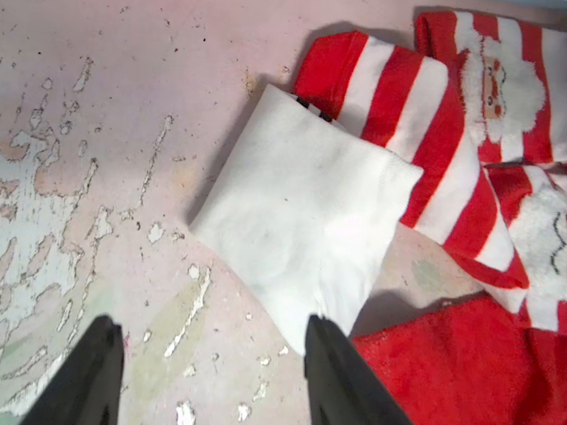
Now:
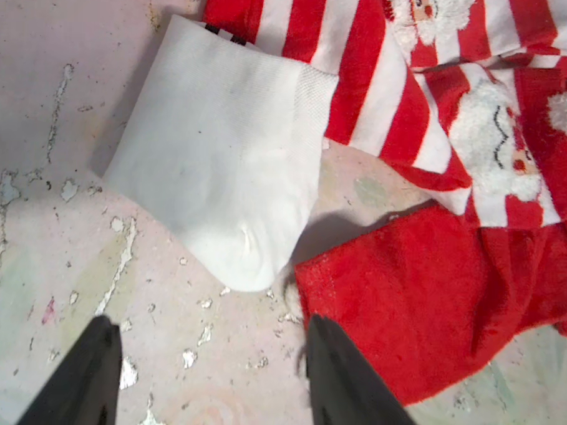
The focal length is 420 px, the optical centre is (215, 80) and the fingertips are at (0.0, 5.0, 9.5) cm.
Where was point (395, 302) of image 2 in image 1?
[445, 390]
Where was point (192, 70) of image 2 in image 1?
[284, 141]
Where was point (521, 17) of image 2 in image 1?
out of view
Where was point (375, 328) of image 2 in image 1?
[423, 412]
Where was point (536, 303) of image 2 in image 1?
out of view
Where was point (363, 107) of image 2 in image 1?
[434, 196]
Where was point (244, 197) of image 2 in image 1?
[320, 268]
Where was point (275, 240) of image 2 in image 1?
[341, 311]
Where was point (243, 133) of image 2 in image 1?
[326, 207]
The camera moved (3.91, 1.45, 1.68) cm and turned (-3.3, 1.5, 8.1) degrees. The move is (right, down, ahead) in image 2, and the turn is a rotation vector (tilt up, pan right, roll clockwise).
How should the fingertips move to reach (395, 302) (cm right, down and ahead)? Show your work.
In image 1: (445, 390)
Lens distortion: small
Without the rotation = (445, 390) rotated by (3.3, -1.5, -8.1) degrees = (460, 318)
Disparity in x = 460 - 395 = 65 px
Pixels from centre = 460 - 215 = 245 px
Depth = (focal length * move right - pixels from centre * move ahead) / disparity = (420 * 3.91 - 245 * 1.68) / 65 = (1642.2 - 411.6) / 65 = 1230.6 / 65 = 18.9 cm
Right of the camera ~ 8.1 cm
Down from the camera ~ 9.3 cm
Offset = (right, down, depth) - fingertips = (8.1, 9.3, 18.9) - (0.0, 5.0, 9.5) = (8.1, 4.3, 9.4) cm
Between the fingers? no
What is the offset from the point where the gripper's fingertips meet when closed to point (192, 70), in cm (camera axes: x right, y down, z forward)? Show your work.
In image 1: (284, 141)
Lens distortion: small
Without the rotation = (284, 141) rotated by (3.3, -1.5, -8.1) degrees = (279, 107)
Disparity in x = 279 - 192 = 87 px
Pixels from centre = 279 - 215 = 64 px
Depth = (focal length * move right - pixels from centre * move ahead) / disparity = (420 * 3.91 - 64 * 1.68) / 87 = (1642.2 - 107.52) / 87 = 1534.68 / 87 = 17.6 cm
Right of the camera = (x - centre x) * depth / focal length = (192 - 215) * 17.6 / 420 = -1.0 cm
Down from the camera = (y - centre y) * depth / focal length = (70 - 80) * 17.6 / 420 = -0.4 cm
Offset = (right, down, depth) - fingertips = (-1.0, -0.4, 17.6) - (0.0, 5.0, 9.5) = (-1.0, -5.4, 8.1) cm
Between the fingers? no
